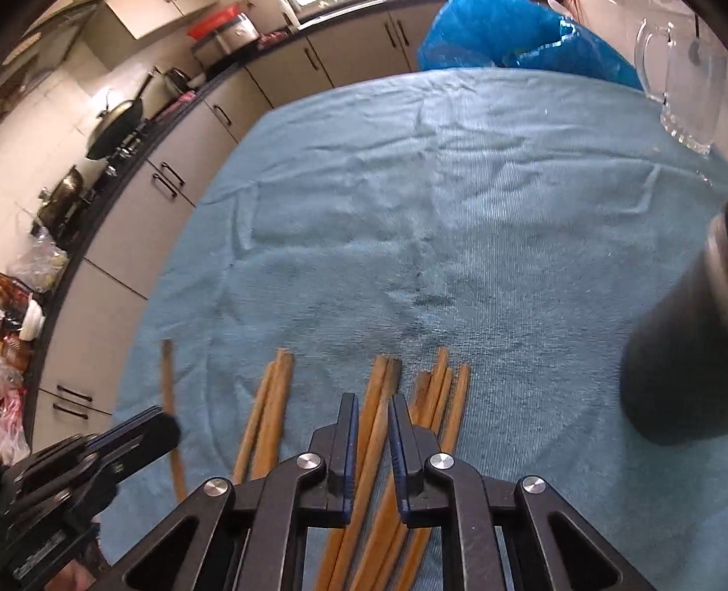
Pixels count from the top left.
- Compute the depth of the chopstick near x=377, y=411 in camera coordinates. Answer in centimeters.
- 14.8 centimeters
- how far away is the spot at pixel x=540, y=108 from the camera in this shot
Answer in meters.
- 0.229 meters
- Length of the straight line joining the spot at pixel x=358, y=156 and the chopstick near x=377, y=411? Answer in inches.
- 9.0 inches
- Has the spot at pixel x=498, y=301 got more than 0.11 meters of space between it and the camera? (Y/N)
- Y
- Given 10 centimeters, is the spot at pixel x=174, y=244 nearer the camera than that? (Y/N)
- N
